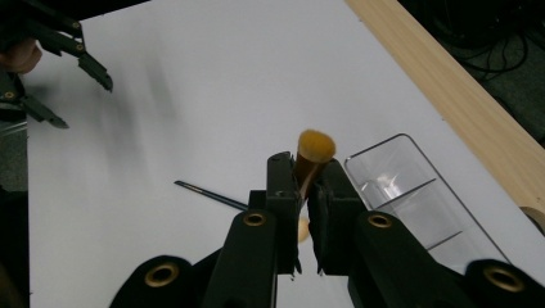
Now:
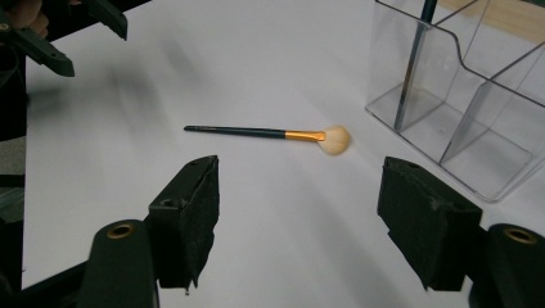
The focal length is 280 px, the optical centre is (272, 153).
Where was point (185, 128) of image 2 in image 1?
[176, 182]
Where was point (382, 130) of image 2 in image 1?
hidden
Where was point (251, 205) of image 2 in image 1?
hidden
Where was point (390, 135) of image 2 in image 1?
hidden
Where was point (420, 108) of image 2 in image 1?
hidden
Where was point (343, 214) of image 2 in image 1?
[287, 297]
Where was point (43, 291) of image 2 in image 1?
on the gripper
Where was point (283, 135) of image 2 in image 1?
hidden
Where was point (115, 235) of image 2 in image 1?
on the gripper
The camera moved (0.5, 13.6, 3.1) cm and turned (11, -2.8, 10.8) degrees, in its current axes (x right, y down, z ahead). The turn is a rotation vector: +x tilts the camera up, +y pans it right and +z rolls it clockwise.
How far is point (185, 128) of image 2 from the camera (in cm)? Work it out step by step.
In image 1: (176, 182)
Lens distortion: small
Without the rotation = (176, 182) rotated by (-11, 2.8, -10.8) degrees = (200, 254)
Shift in y = 254 - 128 = 126 px
Pixels from centre = 254 - 153 = 101 px
Depth = (focal length × move down - pixels from centre × move ahead) / shift = (280 × 13.6 - 101 × 3.1) / 126 = (3808 - 313.1) / 126 = 3494.9 / 126 = 27.7 cm
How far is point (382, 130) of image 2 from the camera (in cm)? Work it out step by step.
In image 1: hidden, so can't triangulate
Depth by eye ≈ 24.4 cm
